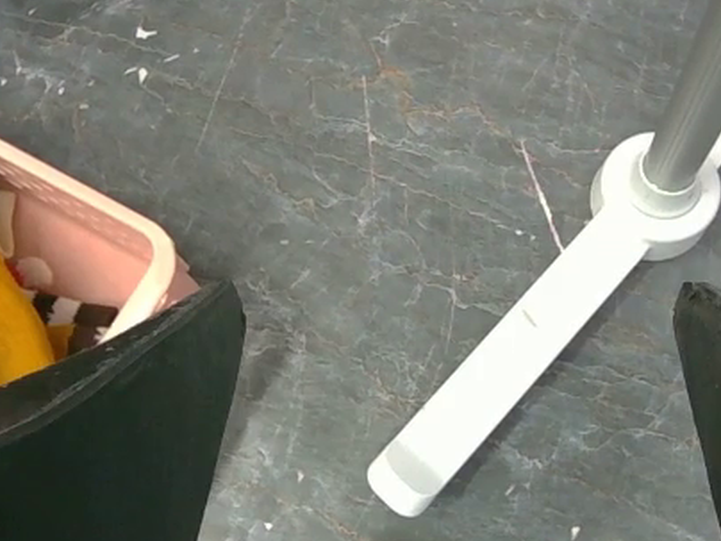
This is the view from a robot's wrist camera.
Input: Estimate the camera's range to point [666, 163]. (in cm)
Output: Relative to the camera, point [666, 163] sits at a depth of 30.9 centimeters.
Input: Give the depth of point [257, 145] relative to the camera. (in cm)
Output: Seen from the camera, point [257, 145] lies at a depth of 40.2 centimeters.
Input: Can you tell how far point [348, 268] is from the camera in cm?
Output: Relative to the camera, point [348, 268] sits at a depth of 38.0 centimeters.
